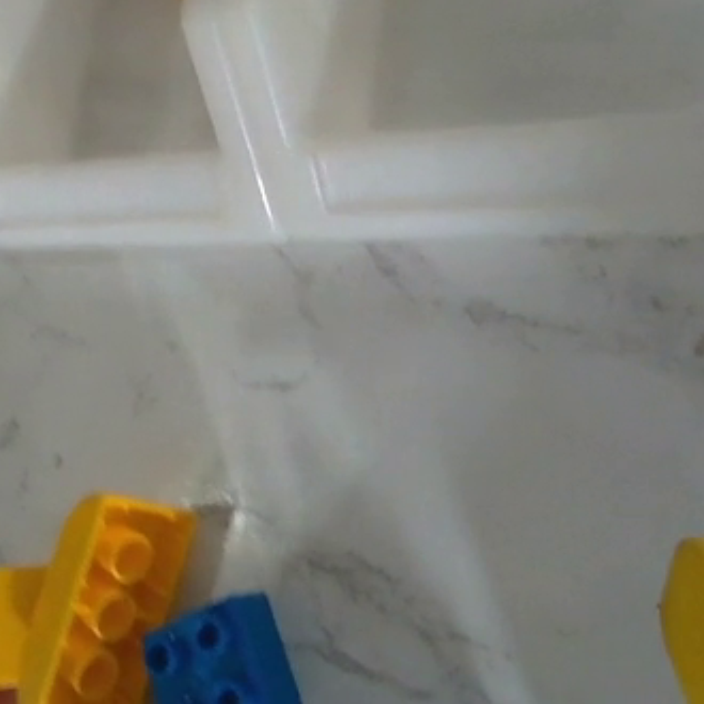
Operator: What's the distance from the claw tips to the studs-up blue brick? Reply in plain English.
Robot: The gap between the jaw tips and the studs-up blue brick is about 14 centimeters.
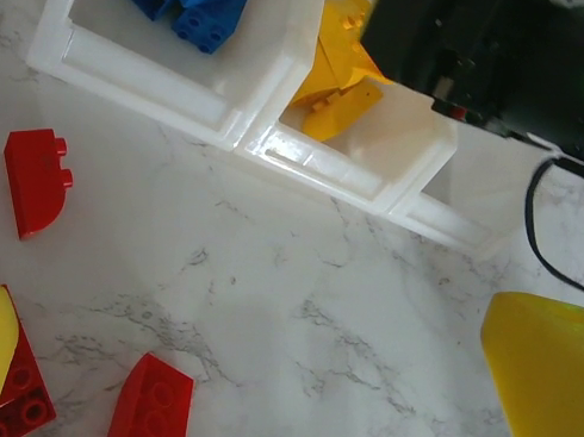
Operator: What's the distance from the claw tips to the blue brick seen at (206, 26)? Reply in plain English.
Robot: The gap between the jaw tips and the blue brick seen at (206, 26) is about 23 centimeters.
